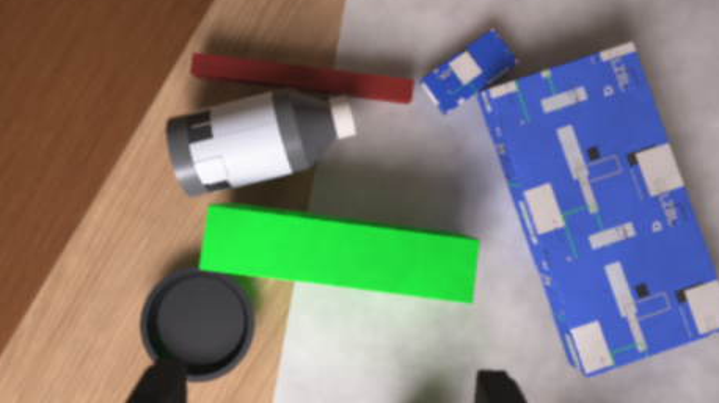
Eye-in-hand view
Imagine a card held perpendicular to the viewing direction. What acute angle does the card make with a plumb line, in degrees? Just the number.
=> 87
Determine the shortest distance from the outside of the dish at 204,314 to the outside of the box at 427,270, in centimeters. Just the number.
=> 0.6
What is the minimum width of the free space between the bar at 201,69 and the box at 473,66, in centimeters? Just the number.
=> 0.7
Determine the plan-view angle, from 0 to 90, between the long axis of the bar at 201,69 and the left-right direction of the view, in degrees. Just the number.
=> 7
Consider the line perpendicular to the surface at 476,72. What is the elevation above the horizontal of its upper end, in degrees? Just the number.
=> 90
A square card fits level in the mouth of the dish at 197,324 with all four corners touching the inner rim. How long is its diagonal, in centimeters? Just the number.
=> 7.8
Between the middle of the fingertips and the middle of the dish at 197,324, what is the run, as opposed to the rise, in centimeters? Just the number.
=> 11.8
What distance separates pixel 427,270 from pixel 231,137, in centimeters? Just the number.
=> 16.3
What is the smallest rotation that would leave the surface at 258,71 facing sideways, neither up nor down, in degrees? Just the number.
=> 90
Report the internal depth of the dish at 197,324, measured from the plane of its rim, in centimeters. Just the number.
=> 1.1
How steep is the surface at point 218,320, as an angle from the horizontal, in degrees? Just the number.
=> 0
